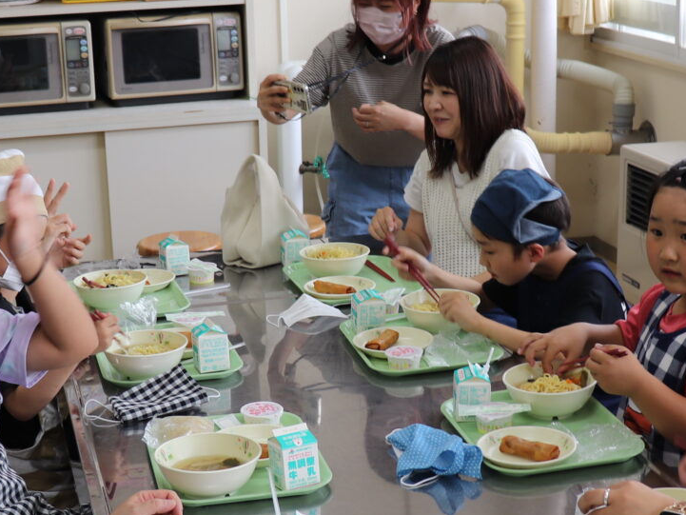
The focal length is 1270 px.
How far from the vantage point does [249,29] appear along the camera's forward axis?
190 inches

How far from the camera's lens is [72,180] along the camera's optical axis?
4.78m

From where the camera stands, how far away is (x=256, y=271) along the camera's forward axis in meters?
3.22

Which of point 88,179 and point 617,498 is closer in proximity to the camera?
point 617,498

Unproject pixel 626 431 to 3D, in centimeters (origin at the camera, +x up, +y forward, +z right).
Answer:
(-28, 202, 45)

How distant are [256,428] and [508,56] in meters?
3.62

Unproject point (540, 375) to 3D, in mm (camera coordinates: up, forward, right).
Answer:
(-208, 2226, 348)

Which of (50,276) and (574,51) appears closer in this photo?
(50,276)

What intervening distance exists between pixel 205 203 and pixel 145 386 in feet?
8.67

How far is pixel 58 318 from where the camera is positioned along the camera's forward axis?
2.27 meters

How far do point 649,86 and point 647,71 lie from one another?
0.06 meters

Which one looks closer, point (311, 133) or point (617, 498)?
point (617, 498)

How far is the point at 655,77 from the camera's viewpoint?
16.7 ft

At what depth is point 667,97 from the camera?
16.4 feet

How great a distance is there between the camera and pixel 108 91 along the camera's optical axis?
4970 millimetres

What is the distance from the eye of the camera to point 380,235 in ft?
10.2

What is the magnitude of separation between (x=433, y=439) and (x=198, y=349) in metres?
0.61

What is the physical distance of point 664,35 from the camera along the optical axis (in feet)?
16.8

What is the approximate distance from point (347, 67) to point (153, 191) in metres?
1.32

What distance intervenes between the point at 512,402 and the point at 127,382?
2.42ft

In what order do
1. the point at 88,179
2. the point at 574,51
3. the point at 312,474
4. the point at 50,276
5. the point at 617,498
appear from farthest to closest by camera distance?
1. the point at 574,51
2. the point at 88,179
3. the point at 50,276
4. the point at 312,474
5. the point at 617,498

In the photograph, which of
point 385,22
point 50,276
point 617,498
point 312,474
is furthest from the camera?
point 385,22

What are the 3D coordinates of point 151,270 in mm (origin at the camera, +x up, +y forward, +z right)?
(-34, 3123, -466)
